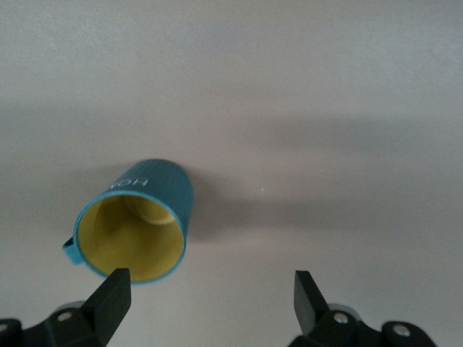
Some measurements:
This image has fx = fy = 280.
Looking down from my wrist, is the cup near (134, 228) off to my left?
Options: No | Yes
Yes
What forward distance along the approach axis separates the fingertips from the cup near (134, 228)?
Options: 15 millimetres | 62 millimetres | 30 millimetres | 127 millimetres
127 millimetres
